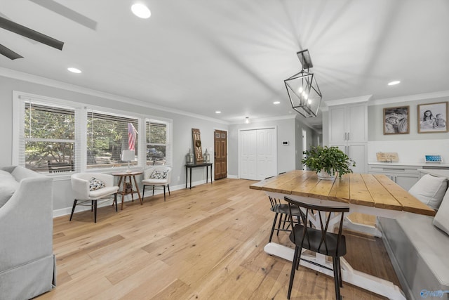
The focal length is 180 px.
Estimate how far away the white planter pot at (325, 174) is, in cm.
220.1
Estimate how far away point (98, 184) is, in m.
3.30
